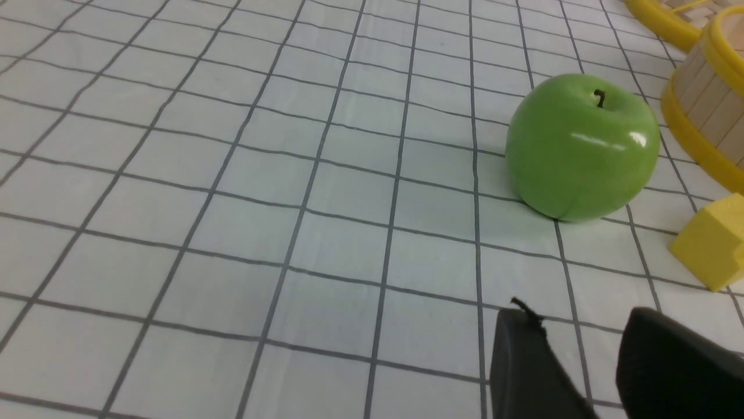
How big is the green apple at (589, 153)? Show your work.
True size ≈ 7.6 cm
Endpoints: (513, 117), (646, 181)
Size in the image = sqrt((646 - 513)^2 + (181 - 117)^2) = 148 px
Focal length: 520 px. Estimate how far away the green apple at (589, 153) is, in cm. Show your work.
Distance from the camera = focal length * true size / size in the image = 520 * 7.6 / 148 = 26.7 cm
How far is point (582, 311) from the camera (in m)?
0.262
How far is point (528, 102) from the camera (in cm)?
28.5
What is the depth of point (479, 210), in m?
0.298
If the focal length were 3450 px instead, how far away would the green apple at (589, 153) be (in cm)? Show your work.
Distance from the camera = focal length * true size / size in the image = 3450 * 7.6 / 148 = 177.2 cm
